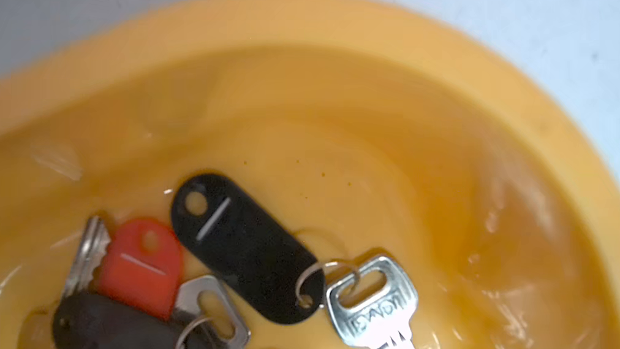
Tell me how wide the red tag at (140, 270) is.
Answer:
around 0.02 meters
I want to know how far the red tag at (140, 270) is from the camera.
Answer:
around 0.12 meters
